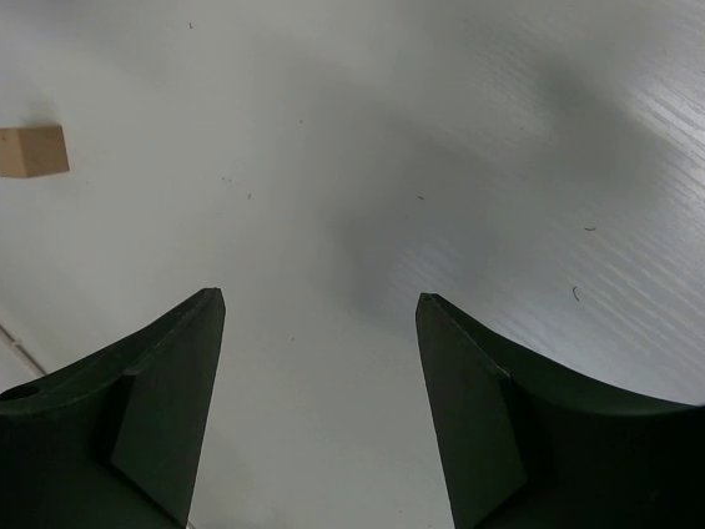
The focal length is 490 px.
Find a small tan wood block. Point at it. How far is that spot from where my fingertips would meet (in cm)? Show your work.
Where the fingertips would meet: pixel (315, 307), depth ≈ 14.9 cm
Small tan wood block: pixel (25, 151), depth ≈ 29.0 cm
Forward = object depth - fingertip depth = 29.0 - 14.9 = 14.1 cm
Right of the fingertips ≈ -17.6 cm
Down from the fingertips ≈ -7.2 cm
Distance = √(forward² + right² + down²) = √(14.1² + (-17.6)² + (-7.2)²) = 23.7 cm
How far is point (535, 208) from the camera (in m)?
0.197
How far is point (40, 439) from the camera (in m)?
0.055
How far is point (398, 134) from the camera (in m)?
0.214
